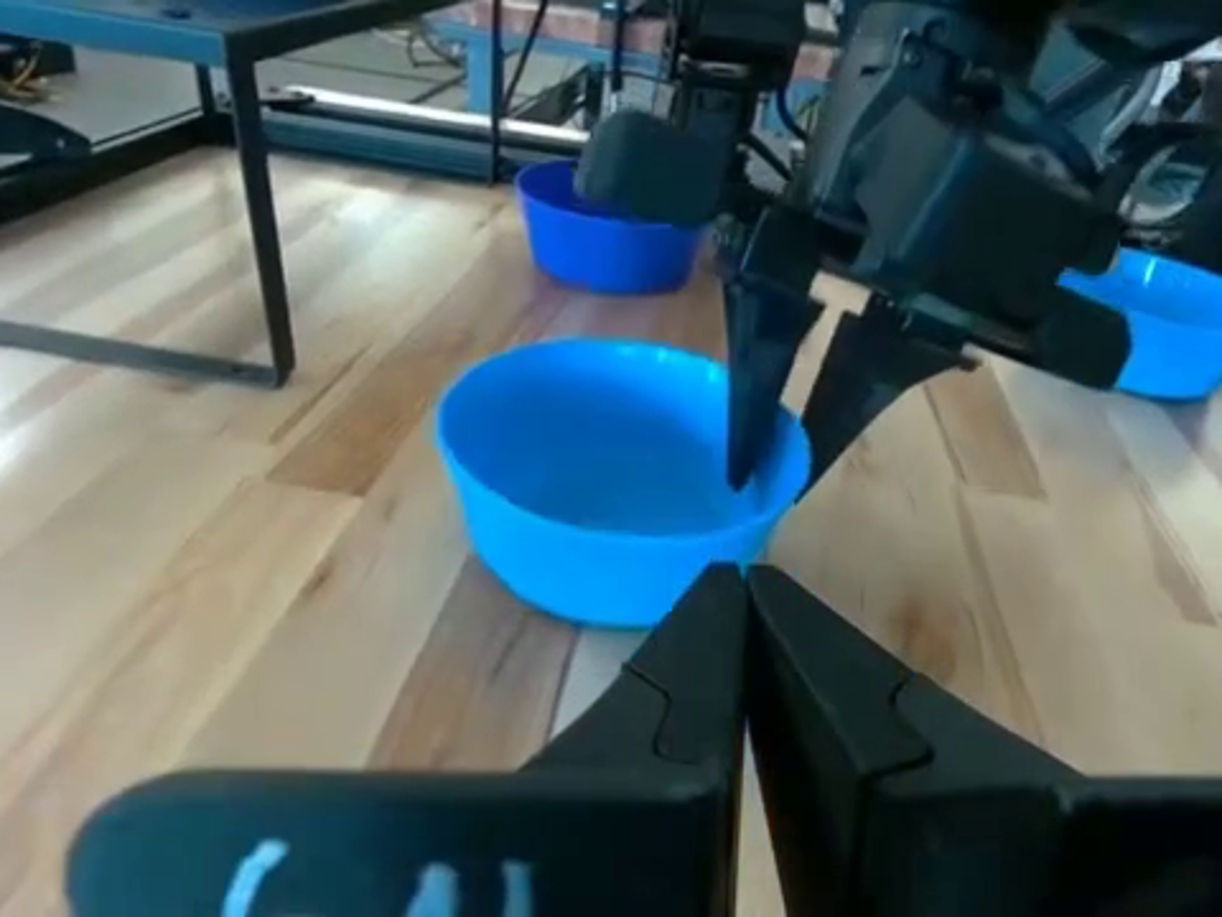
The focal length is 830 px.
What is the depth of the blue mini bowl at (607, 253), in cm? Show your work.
Physical span: about 10.0 cm
Edges: (521, 197), (682, 284)
Span in the image = sqrt((682 - 521)^2 + (284 - 197)^2) = 183 px
Depth = focal length * physical span / span in the image = 830 * 10.0 / 183 = 45.4 cm
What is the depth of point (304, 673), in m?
0.226
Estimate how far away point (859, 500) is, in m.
0.330
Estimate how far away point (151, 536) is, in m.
0.263
